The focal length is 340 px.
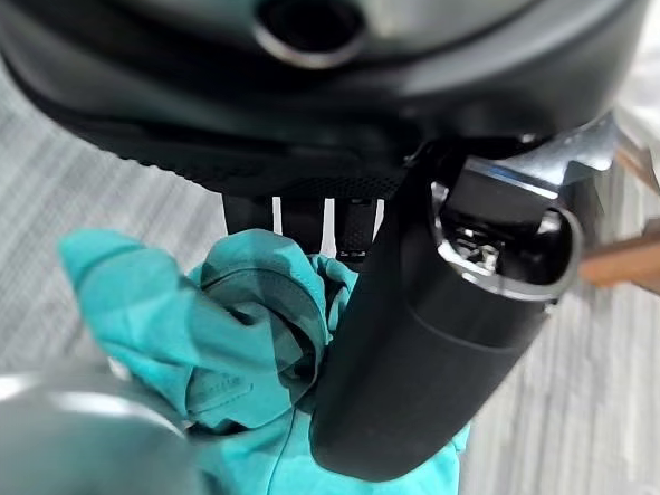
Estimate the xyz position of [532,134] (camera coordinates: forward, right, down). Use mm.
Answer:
(64, 38, -21)

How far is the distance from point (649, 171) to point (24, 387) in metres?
1.03

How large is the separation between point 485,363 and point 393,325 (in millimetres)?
20

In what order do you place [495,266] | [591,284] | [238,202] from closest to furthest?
[495,266] → [238,202] → [591,284]

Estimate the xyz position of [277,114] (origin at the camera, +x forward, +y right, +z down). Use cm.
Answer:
(6.2, -0.9, -2.4)

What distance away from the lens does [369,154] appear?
71mm

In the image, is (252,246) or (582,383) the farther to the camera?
(582,383)

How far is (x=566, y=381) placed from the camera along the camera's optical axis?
0.83 m

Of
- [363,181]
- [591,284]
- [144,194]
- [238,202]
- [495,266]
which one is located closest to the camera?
[495,266]

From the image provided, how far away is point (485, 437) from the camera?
28.78 inches

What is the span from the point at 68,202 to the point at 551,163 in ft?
2.37

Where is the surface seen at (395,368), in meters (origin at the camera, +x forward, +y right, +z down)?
(0.073, 0.015, 0.027)

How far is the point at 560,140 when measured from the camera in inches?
2.58

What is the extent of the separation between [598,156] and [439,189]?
0.03m

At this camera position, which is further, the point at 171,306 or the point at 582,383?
the point at 582,383

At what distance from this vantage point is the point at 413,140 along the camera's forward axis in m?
0.07

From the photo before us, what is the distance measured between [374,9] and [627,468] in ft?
4.19

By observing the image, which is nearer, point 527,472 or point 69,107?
point 69,107

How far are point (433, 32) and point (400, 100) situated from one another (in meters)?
0.01

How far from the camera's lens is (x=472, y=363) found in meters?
0.07

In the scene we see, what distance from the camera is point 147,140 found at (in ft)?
0.24

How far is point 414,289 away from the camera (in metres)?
0.06

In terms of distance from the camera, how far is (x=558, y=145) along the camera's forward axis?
0.215 ft
